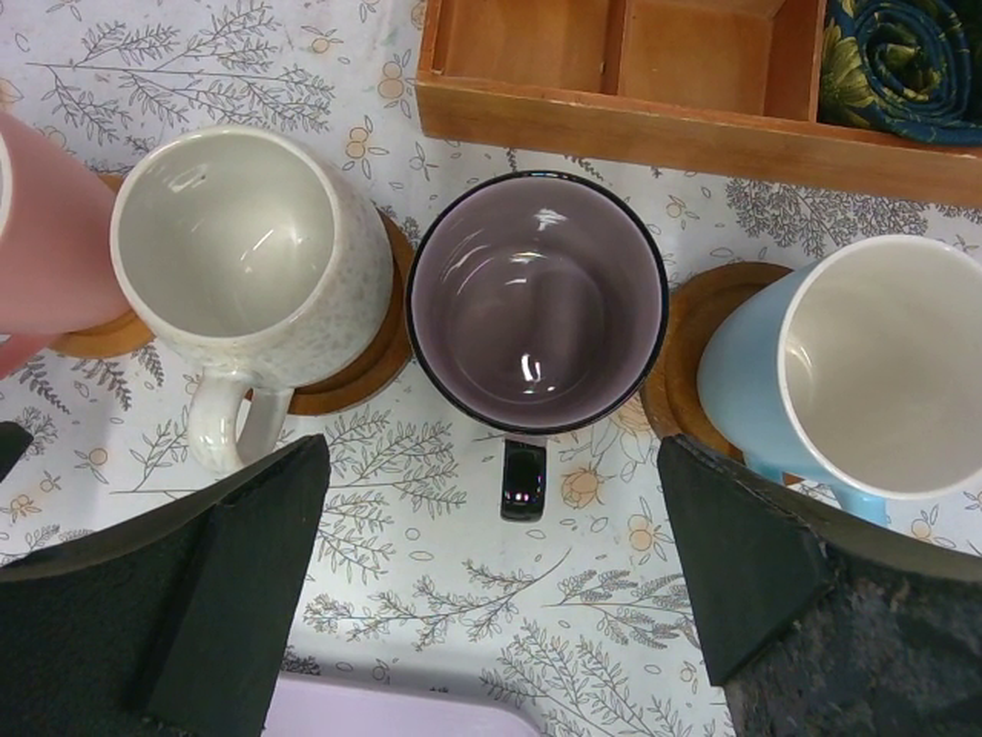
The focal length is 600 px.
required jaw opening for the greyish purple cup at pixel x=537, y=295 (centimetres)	8.5
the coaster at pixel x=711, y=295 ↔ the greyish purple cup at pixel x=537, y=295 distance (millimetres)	84
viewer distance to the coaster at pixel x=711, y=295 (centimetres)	28.8
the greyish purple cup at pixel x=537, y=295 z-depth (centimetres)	28.3
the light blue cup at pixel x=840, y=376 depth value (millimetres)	263
